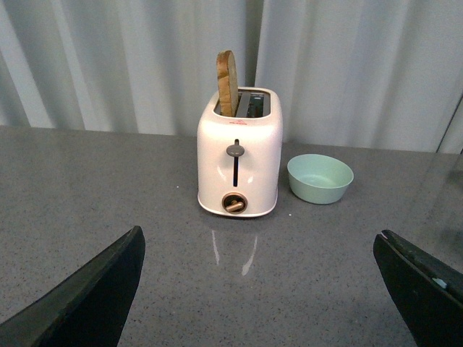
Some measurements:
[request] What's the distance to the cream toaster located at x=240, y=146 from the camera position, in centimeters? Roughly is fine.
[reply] 38 cm
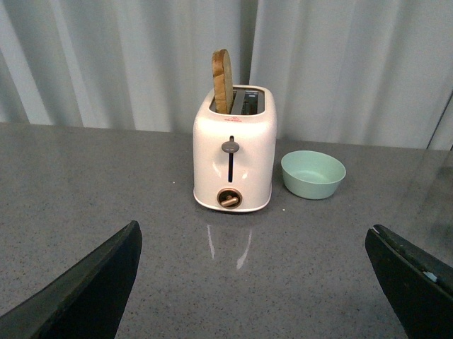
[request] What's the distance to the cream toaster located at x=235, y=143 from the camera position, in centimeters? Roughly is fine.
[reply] 38 cm
